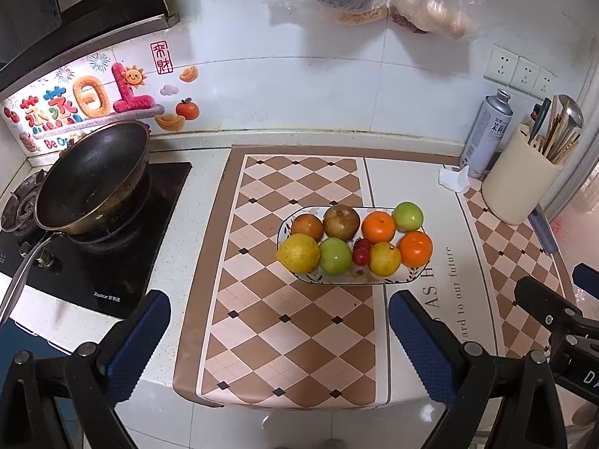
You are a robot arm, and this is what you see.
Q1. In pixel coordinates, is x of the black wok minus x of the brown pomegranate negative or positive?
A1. negative

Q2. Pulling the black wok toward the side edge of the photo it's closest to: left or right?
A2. left

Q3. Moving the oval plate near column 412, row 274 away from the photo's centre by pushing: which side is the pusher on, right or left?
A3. left

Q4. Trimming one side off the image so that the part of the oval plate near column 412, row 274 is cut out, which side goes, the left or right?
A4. right

